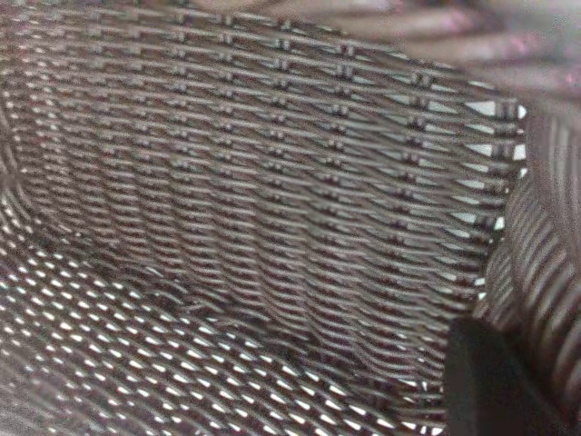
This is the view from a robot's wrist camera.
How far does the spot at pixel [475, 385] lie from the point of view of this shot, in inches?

3.8 in

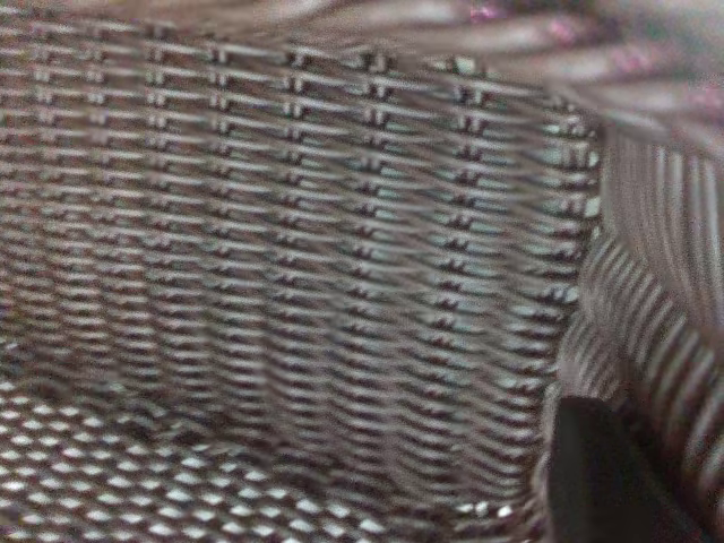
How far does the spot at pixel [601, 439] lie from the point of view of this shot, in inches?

4.2 in

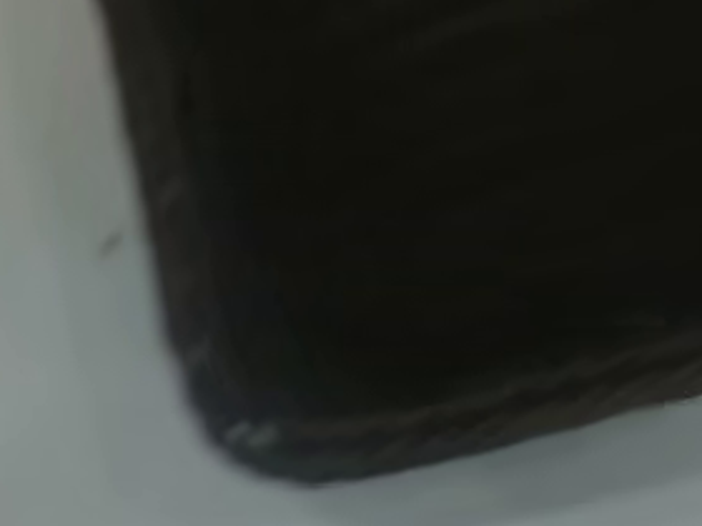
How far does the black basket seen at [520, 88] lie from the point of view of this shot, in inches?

18.1 in

